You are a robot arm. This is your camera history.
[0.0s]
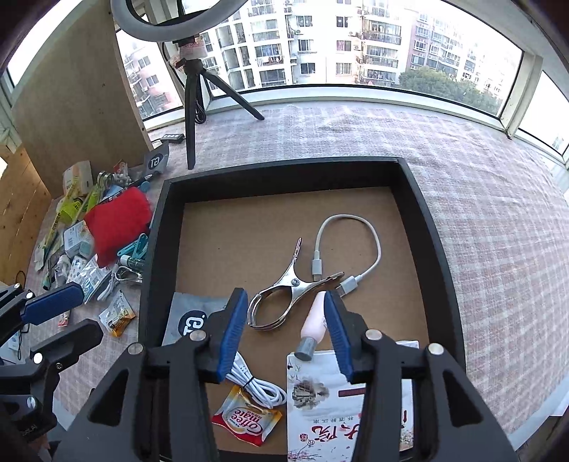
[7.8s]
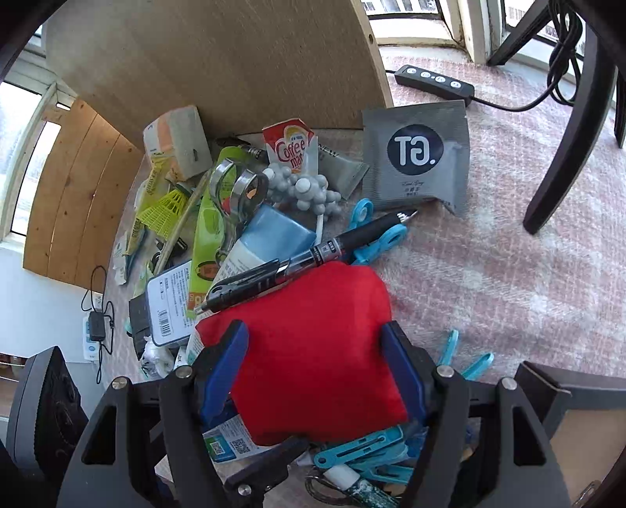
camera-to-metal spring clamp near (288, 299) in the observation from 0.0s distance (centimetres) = 22.0
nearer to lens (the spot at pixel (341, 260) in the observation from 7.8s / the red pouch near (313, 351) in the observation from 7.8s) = red pouch near (313, 351) in the observation from 7.8s
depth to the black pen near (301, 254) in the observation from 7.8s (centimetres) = 12.7
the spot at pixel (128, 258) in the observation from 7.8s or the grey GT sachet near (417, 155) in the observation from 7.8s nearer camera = grey GT sachet near (417, 155) in the observation from 7.8s
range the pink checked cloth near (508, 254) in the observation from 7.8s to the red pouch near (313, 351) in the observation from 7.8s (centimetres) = 12.2
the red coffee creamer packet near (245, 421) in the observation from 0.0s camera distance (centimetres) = 16.0
